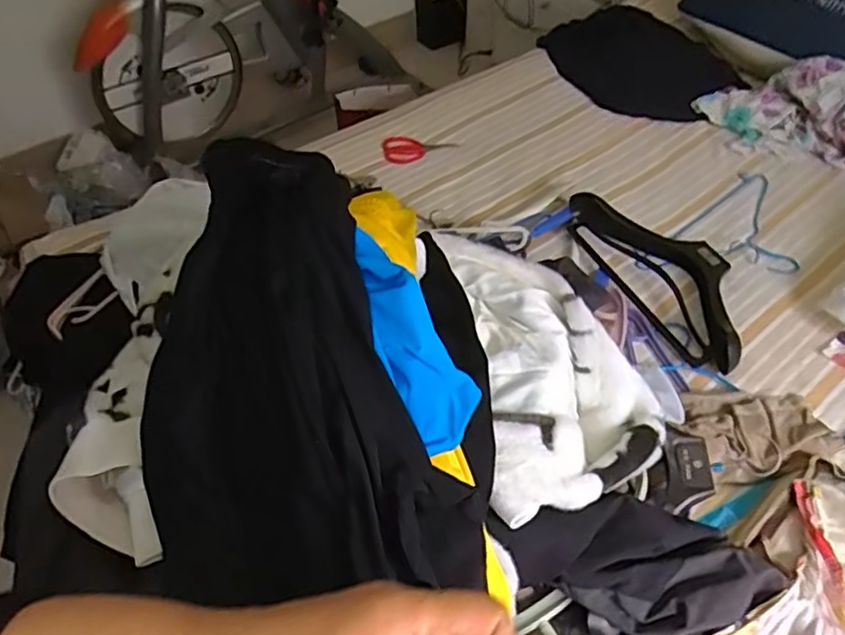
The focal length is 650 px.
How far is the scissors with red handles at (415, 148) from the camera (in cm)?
141.3
